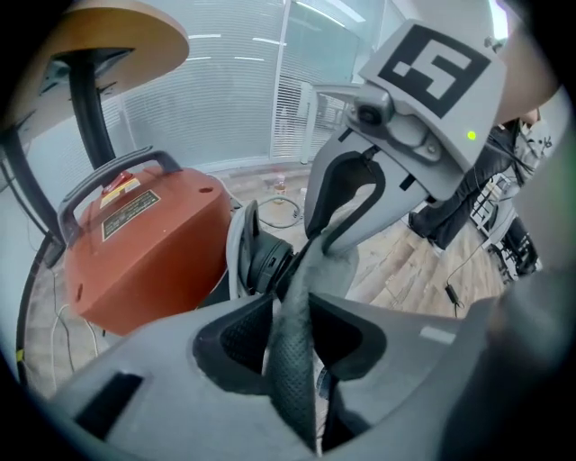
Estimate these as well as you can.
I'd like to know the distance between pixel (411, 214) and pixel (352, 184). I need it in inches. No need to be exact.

I get 43 in.

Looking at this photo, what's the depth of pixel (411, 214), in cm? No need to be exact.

About 82 cm from the camera.

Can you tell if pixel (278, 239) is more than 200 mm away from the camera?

no

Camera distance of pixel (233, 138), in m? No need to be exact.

Looks like 0.92 m.

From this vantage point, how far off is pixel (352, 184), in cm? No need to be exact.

14 cm, roughly.

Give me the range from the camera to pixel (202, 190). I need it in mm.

Roughly 102 mm from the viewpoint.

